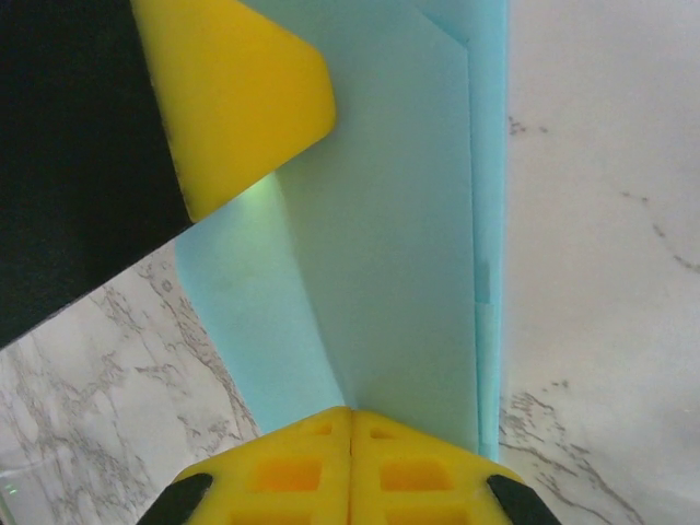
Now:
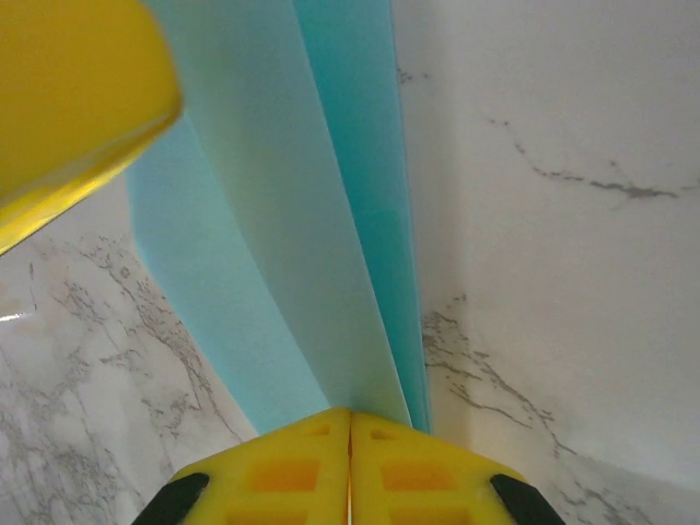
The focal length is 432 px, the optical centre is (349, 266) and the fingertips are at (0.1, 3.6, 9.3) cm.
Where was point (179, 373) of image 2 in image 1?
[221, 399]
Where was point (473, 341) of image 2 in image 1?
[570, 433]
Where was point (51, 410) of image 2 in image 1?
[82, 407]
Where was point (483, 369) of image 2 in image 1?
[581, 465]
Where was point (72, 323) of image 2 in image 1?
[108, 326]
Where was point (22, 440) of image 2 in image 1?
[51, 428]
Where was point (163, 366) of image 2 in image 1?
[203, 389]
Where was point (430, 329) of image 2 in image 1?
[519, 410]
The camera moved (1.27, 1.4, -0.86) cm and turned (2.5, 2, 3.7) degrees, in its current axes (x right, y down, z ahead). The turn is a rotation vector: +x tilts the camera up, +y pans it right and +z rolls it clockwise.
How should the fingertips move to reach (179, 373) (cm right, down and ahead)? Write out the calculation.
Same point in image 1: (221, 399)
Lens distortion: small
Corrected for the turn = (221, 399) rotated by (-2.5, -2, -3.7) degrees = (212, 430)
Disparity in y = 430 - 373 = 57 px
Pixels from centre = 430 - 266 = 164 px
Depth = (focal length * move down - pixels from centre * move ahead) / disparity = (432 * 1.4 - 164 * (-0.86)) / 57 = (604.8 - (-141.04)) / 57 = 745.84 / 57 = 13.1 cm
Right of the camera = (x - centre x) * depth / focal length = (179 - 349) * 13.1 / 432 = -5.2 cm
Down from the camera = (y - centre y) * depth / focal length = (373 - 266) * 13.1 / 432 = 3.2 cm
Offset = (right, down, depth) - fingertips = (-5.2, 3.2, 13.1) - (0.1, 3.6, 9.3) = (-5.3, -0.4, 3.8) cm
If I closed now, would that point be between the fingertips? no
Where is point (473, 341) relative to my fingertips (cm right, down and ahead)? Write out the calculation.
Same point in image 1: (570, 433)
Lens distortion: small
Corrected for the turn = (570, 433) rotated by (-2.5, -2, -3.7) degrees = (566, 438)
Disparity in y = 438 - 341 = 97 px
Pixels from centre = 438 - 266 = 172 px
Depth = (focal length * move down - pixels from centre * move ahead) / disparity = (432 * 1.4 - 172 * (-0.86)) / 97 = (604.8 - (-147.92)) / 97 = 752.72 / 97 = 7.8 cm
Right of the camera = (x - centre x) * depth / focal length = (473 - 349) * 7.8 / 432 = 2.2 cm
Down from the camera = (y - centre y) * depth / focal length = (341 - 266) * 7.8 / 432 = 1.4 cm
Offset = (right, down, depth) - fingertips = (2.2, 1.4, 7.8) - (0.1, 3.6, 9.3) = (2.1, -2.2, -1.5) cm
If I closed now, would that point be between the fingertips? no
